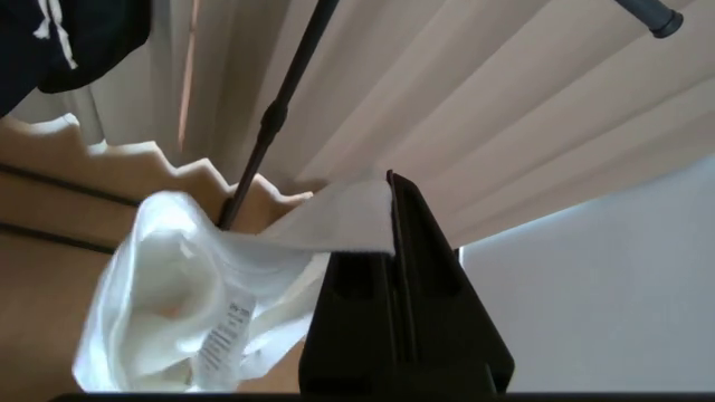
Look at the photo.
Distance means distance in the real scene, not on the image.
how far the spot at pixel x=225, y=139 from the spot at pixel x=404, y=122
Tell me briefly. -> Best guess: 61.3 centimeters.
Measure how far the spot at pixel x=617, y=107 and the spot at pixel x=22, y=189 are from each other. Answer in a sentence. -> The distance is about 162.4 centimeters.
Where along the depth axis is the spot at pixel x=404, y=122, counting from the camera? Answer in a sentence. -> Its depth is about 95.6 centimeters.
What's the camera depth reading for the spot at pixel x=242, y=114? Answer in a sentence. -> The camera is 103.6 centimeters from the spot at pixel x=242, y=114.
